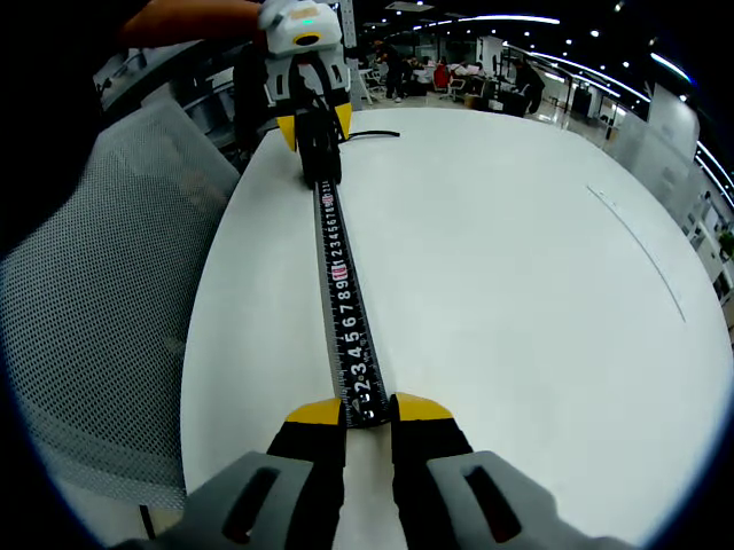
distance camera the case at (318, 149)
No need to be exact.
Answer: About 0.23 m.
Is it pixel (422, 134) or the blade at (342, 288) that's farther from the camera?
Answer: Pixel (422, 134).
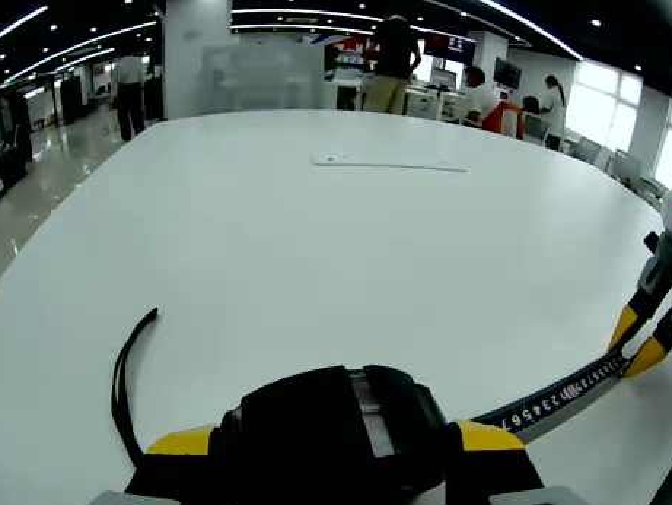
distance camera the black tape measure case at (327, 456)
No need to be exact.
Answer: About 0.08 m.
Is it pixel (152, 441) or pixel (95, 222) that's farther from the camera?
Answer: Pixel (95, 222).
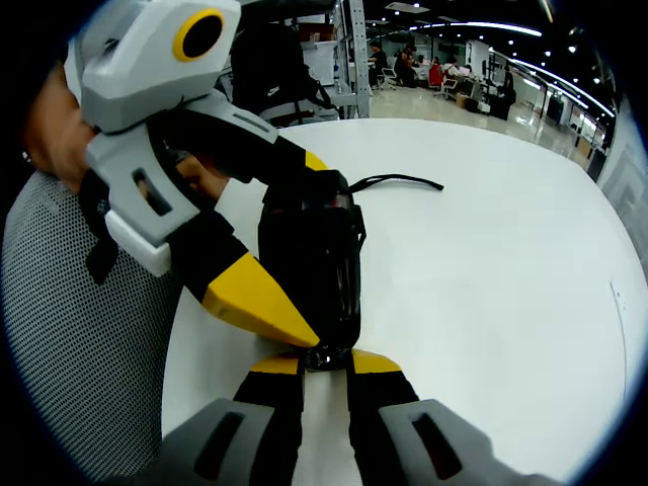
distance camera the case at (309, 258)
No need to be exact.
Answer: About 0.09 m.
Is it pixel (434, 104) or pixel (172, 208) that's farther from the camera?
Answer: Pixel (434, 104).
